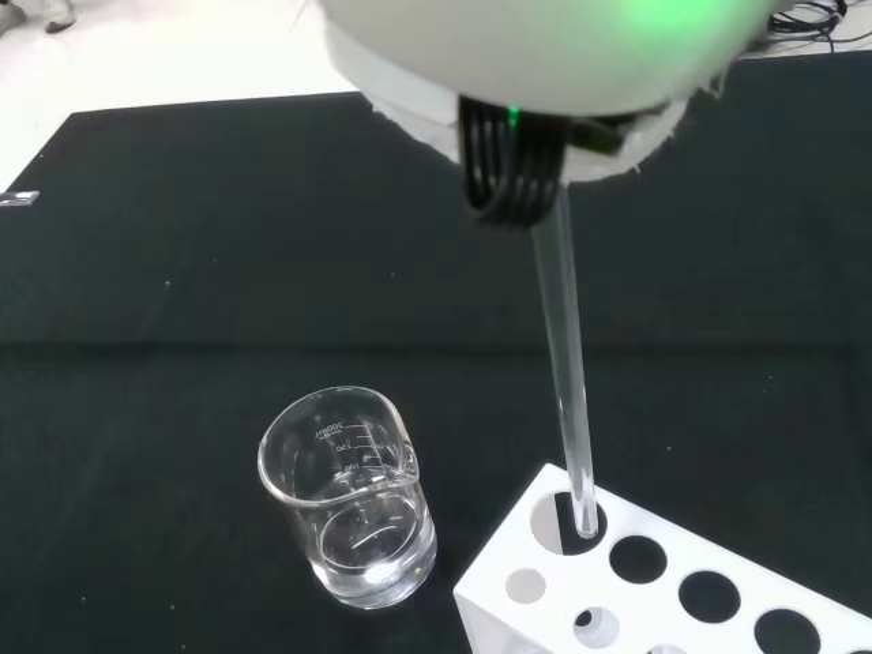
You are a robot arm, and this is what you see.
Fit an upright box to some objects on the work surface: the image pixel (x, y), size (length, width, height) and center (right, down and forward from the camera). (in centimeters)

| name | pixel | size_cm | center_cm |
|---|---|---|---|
| glass beaker | [341, 462] | [6.6, 6.6, 9.8] | [-4.0, 8.7, 41.2] |

